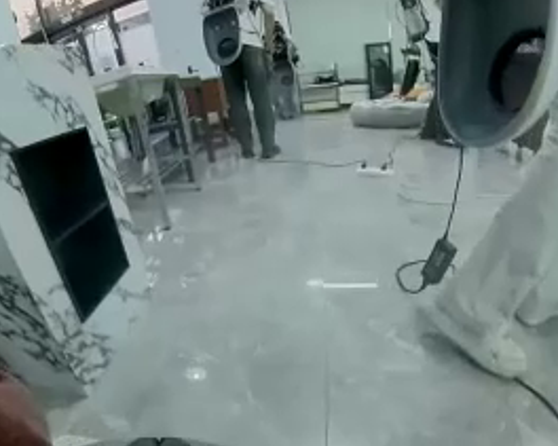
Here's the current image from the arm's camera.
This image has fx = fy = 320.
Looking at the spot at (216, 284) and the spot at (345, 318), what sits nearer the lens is the spot at (345, 318).
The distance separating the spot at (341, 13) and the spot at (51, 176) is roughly 221in.
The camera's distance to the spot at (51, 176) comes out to 22in.
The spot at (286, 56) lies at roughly 181in from the camera.
